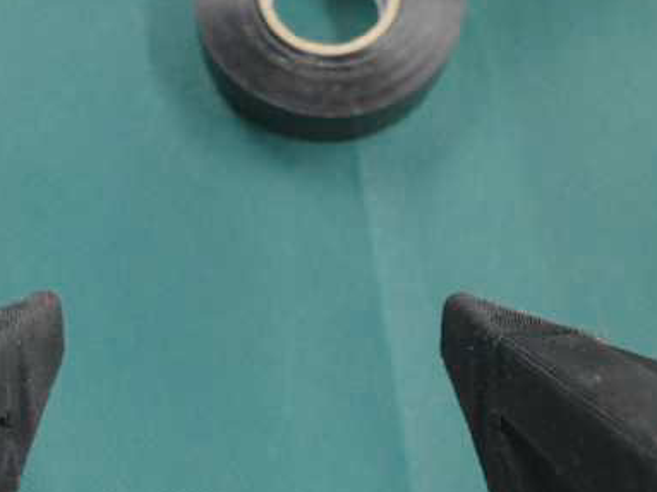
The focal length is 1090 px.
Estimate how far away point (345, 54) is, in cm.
27.9
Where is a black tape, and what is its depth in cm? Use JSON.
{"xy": [299, 93], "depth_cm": 27.7}
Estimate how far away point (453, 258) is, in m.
0.284
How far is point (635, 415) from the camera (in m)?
0.105
